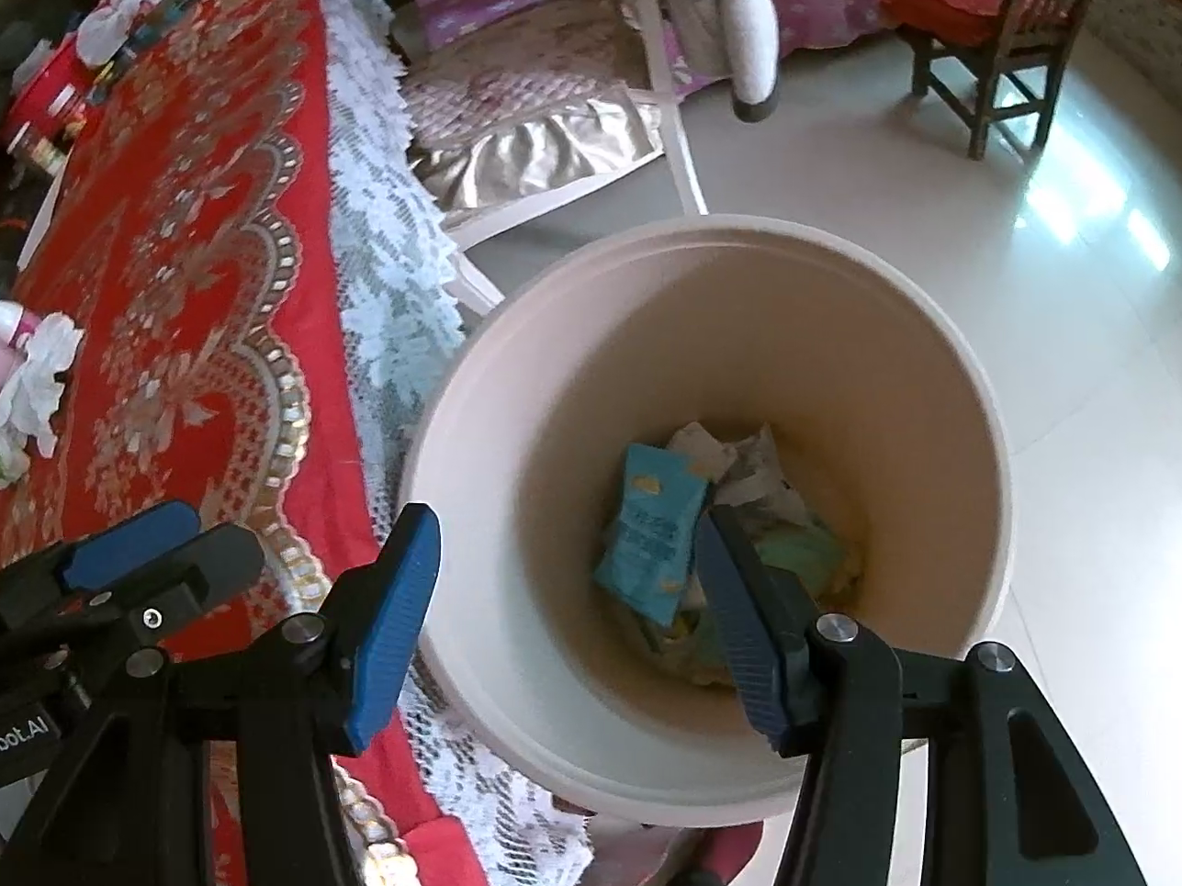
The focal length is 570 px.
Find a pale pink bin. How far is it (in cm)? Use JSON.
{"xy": [739, 321], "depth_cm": 30.6}
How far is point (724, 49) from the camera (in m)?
0.593
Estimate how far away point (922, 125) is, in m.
1.026
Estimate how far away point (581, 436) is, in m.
0.378
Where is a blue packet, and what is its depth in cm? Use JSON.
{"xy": [643, 570], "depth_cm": 37.7}
